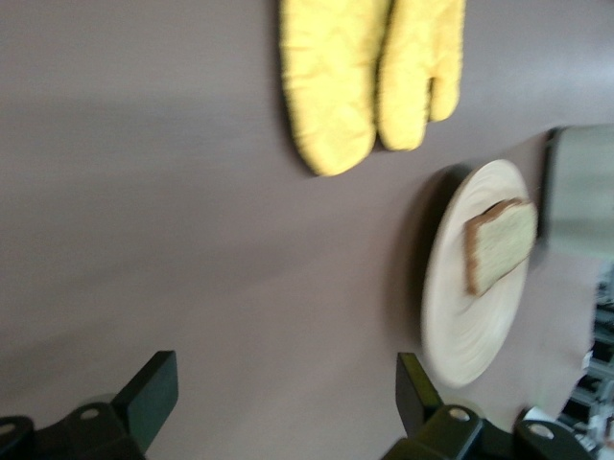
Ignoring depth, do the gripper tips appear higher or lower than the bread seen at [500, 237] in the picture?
lower
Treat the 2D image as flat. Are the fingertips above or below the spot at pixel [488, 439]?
above
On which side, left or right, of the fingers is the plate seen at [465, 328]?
right
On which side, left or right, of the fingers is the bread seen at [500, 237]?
right
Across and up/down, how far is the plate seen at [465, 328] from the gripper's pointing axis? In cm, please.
23.1 right / 10.3 down
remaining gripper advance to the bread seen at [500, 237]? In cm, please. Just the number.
35.1
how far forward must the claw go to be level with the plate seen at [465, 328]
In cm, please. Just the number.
35.5
